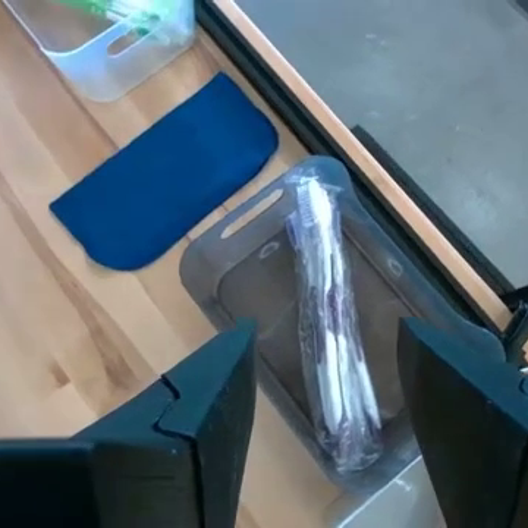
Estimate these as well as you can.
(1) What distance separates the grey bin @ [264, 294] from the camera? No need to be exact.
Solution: 15 inches
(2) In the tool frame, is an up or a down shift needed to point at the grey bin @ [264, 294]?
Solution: down
